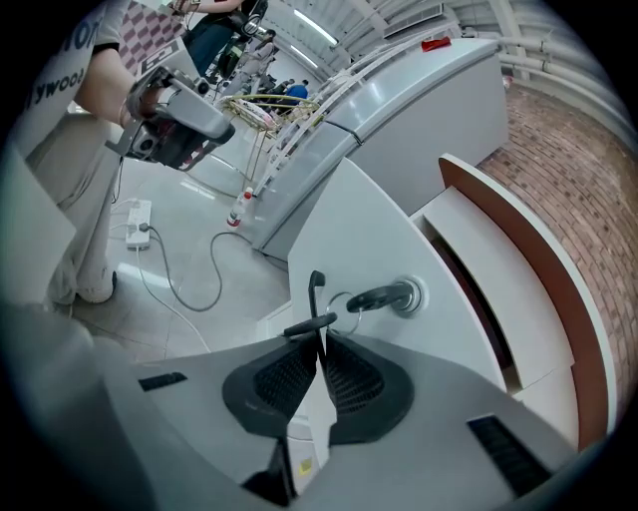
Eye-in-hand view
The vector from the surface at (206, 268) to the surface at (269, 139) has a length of 77.6 in.
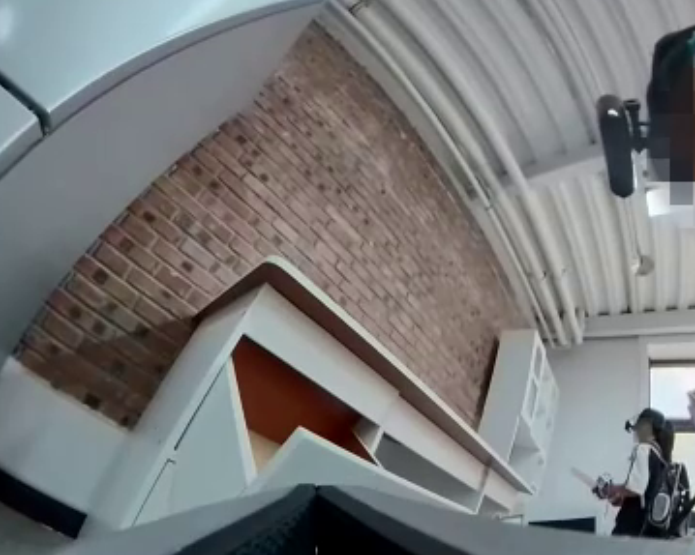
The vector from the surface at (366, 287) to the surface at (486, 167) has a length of 50.9 in.
